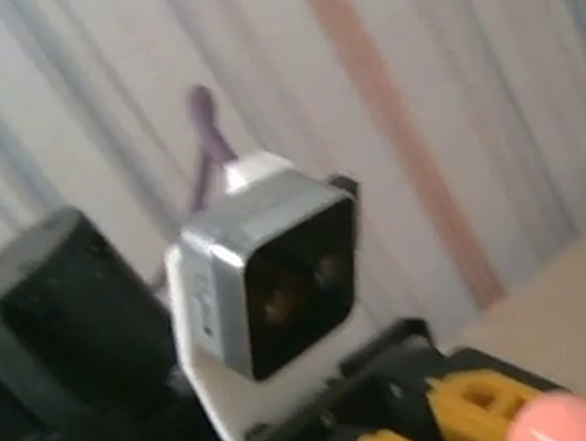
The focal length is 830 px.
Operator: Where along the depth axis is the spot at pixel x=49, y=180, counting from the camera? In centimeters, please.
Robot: 71.3 centimeters.
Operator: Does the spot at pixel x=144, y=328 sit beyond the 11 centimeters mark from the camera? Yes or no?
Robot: Yes.
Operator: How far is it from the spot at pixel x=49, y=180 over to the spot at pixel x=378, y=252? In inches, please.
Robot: 12.4 inches.
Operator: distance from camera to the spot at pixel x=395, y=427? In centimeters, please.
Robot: 23.7 centimeters.
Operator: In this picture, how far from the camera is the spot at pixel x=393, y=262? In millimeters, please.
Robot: 829 millimeters.
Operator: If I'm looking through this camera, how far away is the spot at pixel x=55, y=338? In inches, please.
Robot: 10.4 inches.
